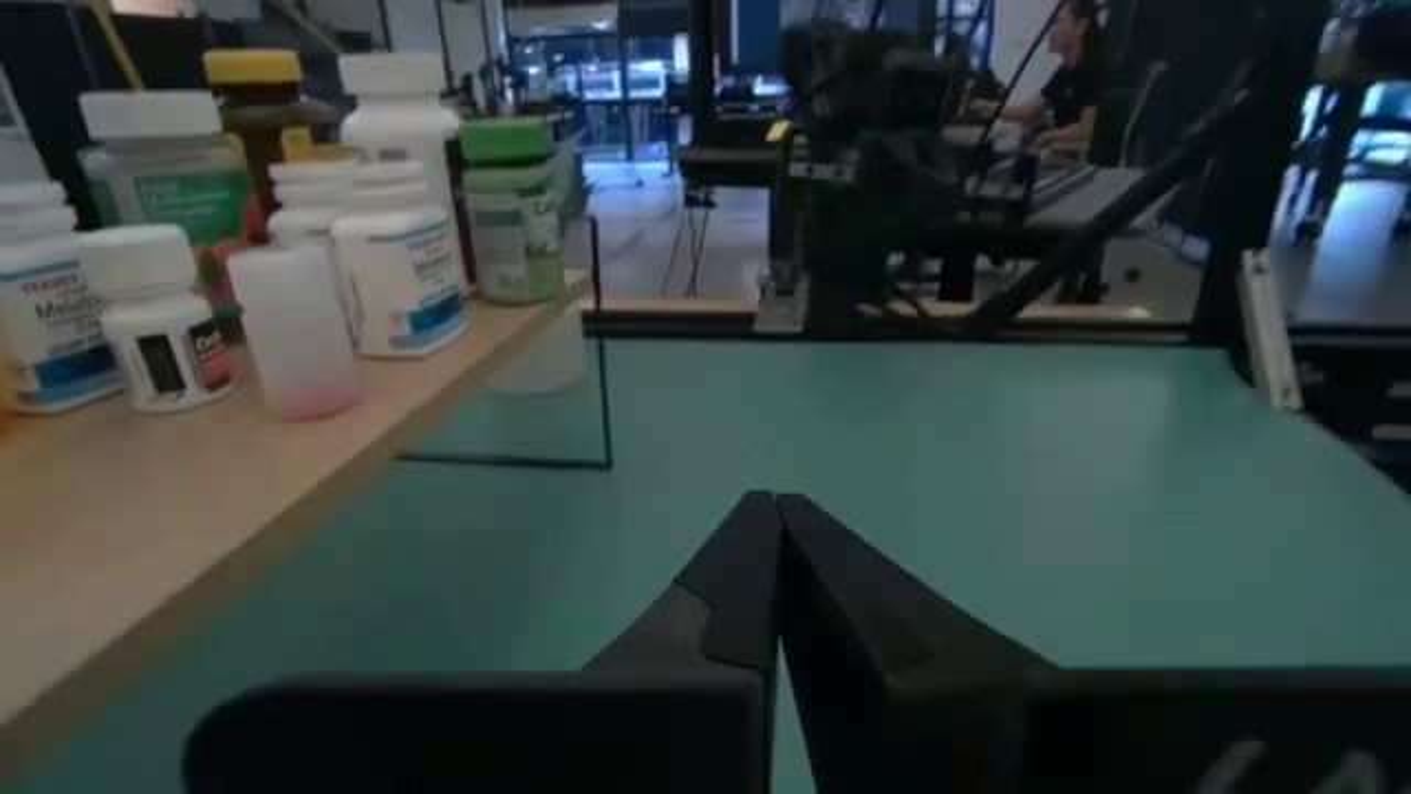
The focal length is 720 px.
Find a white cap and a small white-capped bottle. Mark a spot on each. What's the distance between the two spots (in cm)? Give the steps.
White cap: pixel (124, 113), depth ≈ 30.6 cm
Small white-capped bottle: pixel (281, 276), depth ≈ 24.9 cm
Offset in the image plane ≈ 13.1 cm
Depth offset = 30.6 - 24.9 = 5.7 cm
Straight-line distance = sqrt(offset in the image plane^2 + depth offset^2) = sqrt(13.1^2 + 5.7^2) = 14.3 cm
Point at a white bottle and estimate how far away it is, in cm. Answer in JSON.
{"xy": [139, 267], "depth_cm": 25.6}
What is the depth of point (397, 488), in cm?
49.8
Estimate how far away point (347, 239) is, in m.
0.301
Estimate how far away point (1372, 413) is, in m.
0.655
